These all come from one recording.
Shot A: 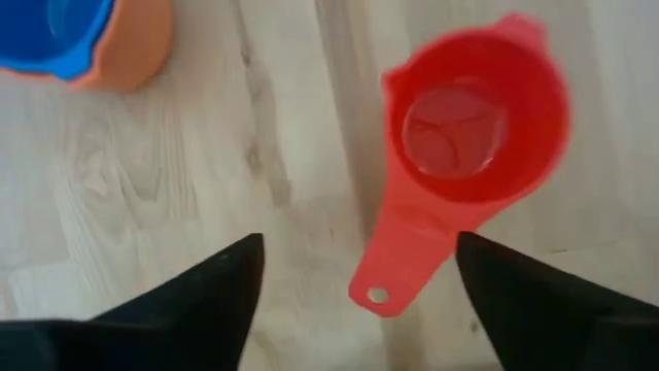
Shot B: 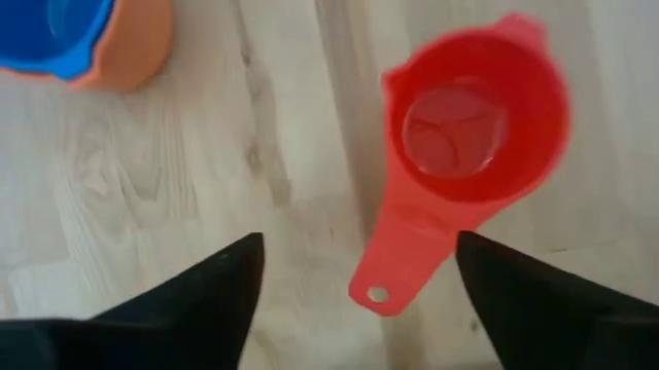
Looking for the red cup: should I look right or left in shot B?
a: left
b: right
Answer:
b: right
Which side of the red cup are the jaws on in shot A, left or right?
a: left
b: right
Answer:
a: left
